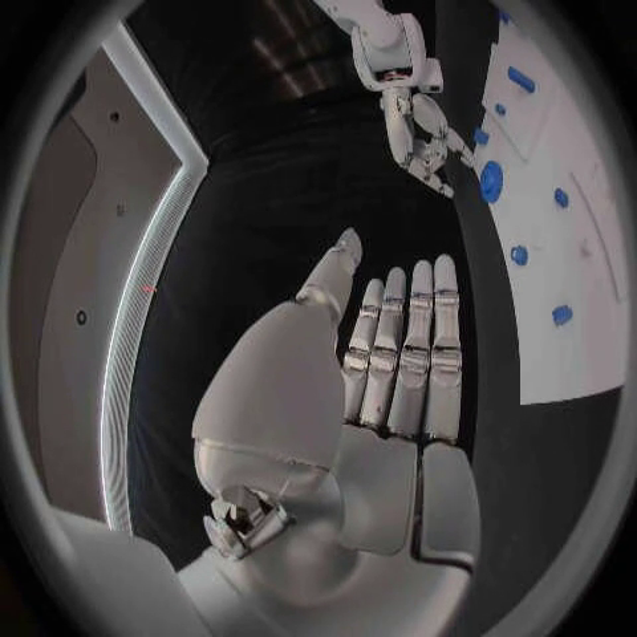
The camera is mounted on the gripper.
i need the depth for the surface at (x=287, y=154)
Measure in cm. 103.2cm.
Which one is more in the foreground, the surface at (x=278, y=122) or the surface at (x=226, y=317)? The surface at (x=226, y=317).
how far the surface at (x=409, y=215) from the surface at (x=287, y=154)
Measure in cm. 87.2cm.
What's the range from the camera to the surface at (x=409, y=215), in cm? 70.8cm.
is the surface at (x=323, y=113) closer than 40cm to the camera No.
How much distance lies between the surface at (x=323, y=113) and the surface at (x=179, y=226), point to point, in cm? 126.9cm.
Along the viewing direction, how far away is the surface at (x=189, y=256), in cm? 91.5cm.
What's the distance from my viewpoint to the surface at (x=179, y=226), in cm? 106.5cm.
